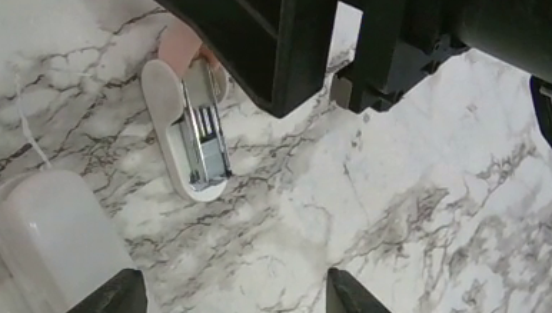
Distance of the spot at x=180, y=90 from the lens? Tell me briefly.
Somewhere near 0.255 m.
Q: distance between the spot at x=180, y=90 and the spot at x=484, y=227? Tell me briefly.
I'd say 0.298 m.
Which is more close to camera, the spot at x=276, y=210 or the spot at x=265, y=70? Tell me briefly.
The nearer one is the spot at x=265, y=70.
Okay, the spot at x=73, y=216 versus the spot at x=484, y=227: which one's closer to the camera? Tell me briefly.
It's the spot at x=73, y=216.
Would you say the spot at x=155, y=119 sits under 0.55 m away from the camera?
Yes
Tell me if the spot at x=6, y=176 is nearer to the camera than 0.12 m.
No
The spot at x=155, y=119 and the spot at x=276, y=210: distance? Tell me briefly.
Somewhere around 0.085 m.
